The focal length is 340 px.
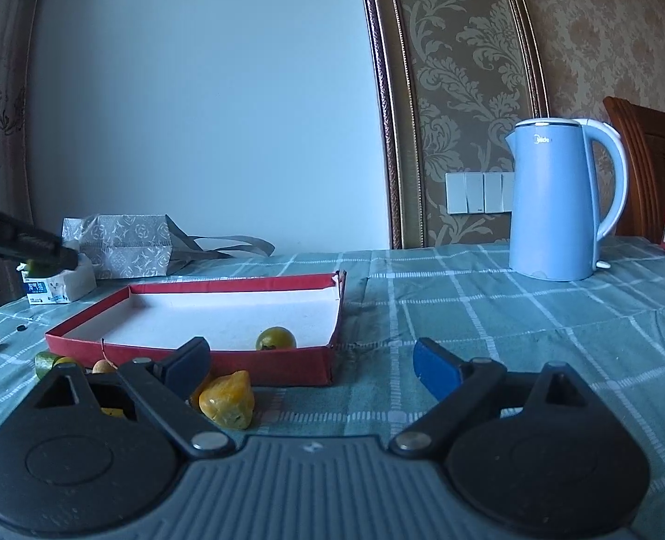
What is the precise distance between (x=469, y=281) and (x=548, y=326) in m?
0.166

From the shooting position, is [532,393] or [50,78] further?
[50,78]

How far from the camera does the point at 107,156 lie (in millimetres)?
863

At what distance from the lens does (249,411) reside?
213mm

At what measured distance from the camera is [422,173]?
0.710 m

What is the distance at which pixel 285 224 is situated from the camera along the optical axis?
86.2 centimetres

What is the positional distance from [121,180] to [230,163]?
1.222 ft

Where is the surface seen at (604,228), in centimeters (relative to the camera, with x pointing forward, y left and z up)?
(39.3, -40.4, 5.6)

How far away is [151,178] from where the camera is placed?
868 mm

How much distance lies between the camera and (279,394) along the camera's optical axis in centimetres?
25.6

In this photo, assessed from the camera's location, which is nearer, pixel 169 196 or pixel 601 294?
pixel 601 294

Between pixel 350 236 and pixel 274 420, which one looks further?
pixel 350 236

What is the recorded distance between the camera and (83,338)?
1.078ft

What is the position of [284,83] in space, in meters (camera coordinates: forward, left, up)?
(0.767, 0.115, 0.462)

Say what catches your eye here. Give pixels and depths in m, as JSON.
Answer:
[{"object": "tray", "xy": [262, 366], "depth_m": 0.261}, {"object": "checked tablecloth", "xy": [510, 315], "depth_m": 0.350}, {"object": "yellow-orange fruit", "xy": [226, 401], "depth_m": 0.209}, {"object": "round fruit", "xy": [276, 338], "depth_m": 0.287}, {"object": "blue kettle", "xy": [561, 202], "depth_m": 0.407}]

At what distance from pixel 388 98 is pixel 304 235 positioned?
39.0 cm

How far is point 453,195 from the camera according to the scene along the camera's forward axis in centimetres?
71.4

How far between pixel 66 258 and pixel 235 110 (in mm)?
732
